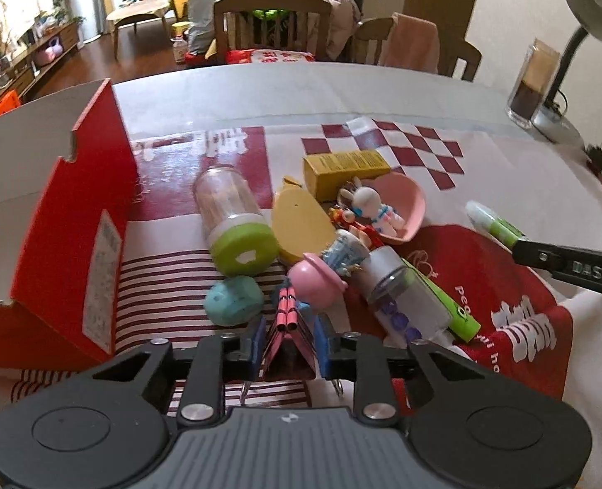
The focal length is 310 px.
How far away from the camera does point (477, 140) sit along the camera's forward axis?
37.3 centimetres

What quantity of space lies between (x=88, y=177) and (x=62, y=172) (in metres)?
0.036

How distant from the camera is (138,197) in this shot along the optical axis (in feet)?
0.853

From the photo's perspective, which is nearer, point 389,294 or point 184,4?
point 389,294

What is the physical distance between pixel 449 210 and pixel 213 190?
0.212 metres

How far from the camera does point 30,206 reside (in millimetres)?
241

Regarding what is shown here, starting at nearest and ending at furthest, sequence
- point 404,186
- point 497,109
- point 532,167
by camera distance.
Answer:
point 404,186
point 532,167
point 497,109

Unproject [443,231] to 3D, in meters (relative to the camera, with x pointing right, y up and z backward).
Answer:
(0.125, 0.011, -0.255)

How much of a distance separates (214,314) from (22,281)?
118mm

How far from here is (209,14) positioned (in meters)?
1.733

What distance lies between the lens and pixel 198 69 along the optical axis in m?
0.434

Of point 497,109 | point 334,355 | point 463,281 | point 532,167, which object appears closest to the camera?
point 334,355

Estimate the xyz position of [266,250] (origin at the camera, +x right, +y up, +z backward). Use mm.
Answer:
(-22, -4, -201)

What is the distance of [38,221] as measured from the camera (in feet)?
0.356

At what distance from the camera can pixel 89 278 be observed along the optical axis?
0.518 feet

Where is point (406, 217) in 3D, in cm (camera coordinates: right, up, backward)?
(8.9, 2.3, -25.3)

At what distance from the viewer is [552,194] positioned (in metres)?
0.329

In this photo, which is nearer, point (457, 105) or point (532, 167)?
point (532, 167)

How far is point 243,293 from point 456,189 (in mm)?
244

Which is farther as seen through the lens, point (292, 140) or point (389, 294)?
point (292, 140)

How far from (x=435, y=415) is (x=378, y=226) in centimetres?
19.8

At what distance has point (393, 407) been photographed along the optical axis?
0.062 meters

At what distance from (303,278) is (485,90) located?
624mm
